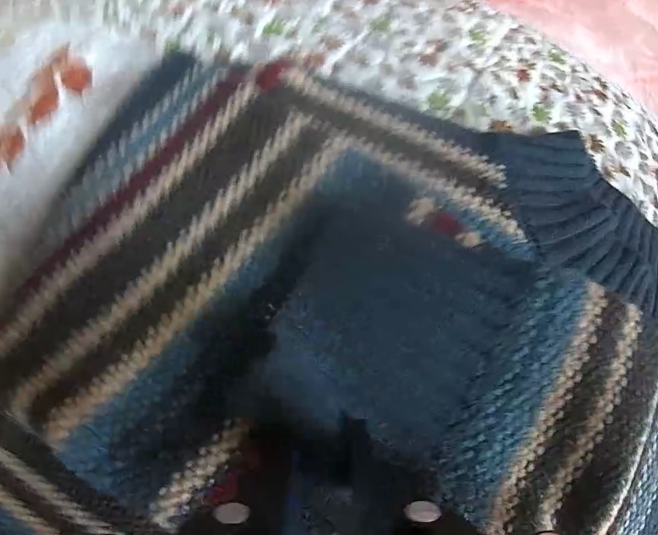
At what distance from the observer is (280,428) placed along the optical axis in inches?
4.40

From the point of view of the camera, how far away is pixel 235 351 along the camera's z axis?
12.1 cm

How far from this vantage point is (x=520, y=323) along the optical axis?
0.408ft

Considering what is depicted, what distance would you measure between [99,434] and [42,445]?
2.7 centimetres

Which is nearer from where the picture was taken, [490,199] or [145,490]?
[145,490]

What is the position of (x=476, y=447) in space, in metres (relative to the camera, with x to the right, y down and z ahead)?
(0.044, 0.052, 0.110)

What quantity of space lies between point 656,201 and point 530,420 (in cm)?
13.5

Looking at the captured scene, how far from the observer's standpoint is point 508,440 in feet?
0.360

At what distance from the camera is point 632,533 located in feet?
0.330

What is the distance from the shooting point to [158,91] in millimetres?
159

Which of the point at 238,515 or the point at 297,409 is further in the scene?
the point at 297,409

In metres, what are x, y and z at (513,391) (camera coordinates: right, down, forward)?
(0.057, 0.037, 0.116)

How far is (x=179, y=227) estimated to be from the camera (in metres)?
0.137

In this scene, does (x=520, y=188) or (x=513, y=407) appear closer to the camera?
(x=513, y=407)

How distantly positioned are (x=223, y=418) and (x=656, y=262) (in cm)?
18.2

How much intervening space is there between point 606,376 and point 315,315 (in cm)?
10.3

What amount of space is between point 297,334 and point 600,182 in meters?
0.145

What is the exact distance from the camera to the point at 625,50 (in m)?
0.209

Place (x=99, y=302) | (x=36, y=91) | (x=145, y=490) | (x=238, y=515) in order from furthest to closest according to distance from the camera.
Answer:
1. (x=36, y=91)
2. (x=99, y=302)
3. (x=145, y=490)
4. (x=238, y=515)

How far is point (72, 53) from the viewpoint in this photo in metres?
0.174

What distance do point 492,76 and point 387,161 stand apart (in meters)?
0.081

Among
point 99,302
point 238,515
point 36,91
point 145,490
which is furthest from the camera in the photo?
point 36,91

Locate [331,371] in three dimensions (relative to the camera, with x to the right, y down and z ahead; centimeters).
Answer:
(0.1, 3.0, 11.7)
